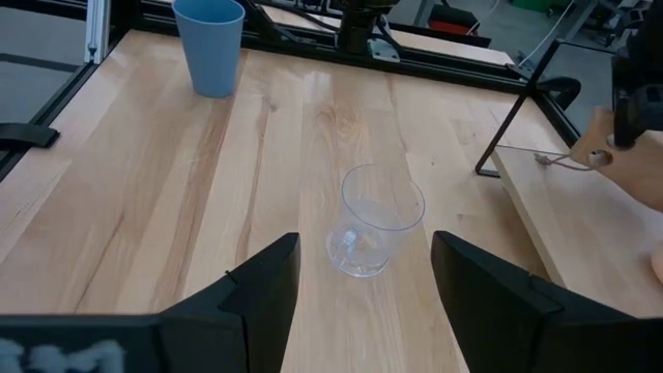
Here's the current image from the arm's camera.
The additional distance from the camera to the spot at <465, 187>, beyond the spot at <81, 262>, is sixteen centimetres.
The additional distance from the camera to the spot at <125, 199>, beyond the spot at <616, 348>, is twenty-eight centimetres.
The additional distance from the camera to the spot at <337, 63>, beyond the spot at <342, 340>, is thirty centimetres.
Along the camera's viewing axis, the spot at <184, 80> is forty-six centimetres out.
